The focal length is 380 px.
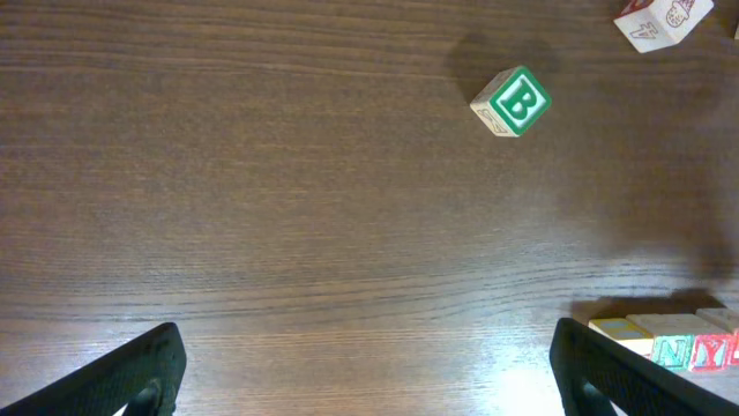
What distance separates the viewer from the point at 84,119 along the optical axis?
8.98 inches

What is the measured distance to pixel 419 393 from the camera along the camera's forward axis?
11.45 inches

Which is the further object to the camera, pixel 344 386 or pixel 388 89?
pixel 344 386

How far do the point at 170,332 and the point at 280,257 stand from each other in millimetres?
170

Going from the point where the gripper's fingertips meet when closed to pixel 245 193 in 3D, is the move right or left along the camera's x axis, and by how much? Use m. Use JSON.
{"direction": "left", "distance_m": 0.081}

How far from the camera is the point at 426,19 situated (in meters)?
0.236

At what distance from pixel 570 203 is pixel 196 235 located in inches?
10.37

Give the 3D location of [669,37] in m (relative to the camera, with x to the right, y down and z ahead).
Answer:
(0.181, -0.104, 0.225)

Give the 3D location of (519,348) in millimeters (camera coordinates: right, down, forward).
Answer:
(116, 109, 291)

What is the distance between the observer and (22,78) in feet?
0.723

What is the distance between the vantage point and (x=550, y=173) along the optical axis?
265 mm

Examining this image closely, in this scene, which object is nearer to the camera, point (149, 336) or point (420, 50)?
point (149, 336)

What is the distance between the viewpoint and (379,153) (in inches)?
9.85

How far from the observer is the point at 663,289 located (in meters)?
0.294

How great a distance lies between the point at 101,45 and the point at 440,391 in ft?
1.083

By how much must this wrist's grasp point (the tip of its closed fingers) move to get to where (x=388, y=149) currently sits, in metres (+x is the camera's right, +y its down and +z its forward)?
(0.013, -0.073, 0.155)

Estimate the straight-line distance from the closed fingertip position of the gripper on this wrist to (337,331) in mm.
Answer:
188

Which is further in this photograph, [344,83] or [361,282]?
[361,282]

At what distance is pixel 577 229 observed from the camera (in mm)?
276

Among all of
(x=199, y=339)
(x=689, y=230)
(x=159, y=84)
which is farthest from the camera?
(x=689, y=230)

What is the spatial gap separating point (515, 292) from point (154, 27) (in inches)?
11.81

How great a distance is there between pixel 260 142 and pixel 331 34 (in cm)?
8.2

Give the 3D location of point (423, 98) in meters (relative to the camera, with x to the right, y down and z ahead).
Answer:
(0.035, -0.072, 0.246)

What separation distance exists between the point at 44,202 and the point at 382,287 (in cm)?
22.7

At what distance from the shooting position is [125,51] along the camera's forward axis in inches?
8.78

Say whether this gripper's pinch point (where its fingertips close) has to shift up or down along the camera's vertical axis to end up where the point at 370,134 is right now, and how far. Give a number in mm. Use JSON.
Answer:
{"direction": "up", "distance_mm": 83}

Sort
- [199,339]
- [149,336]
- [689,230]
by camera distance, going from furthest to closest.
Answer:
[689,230]
[199,339]
[149,336]
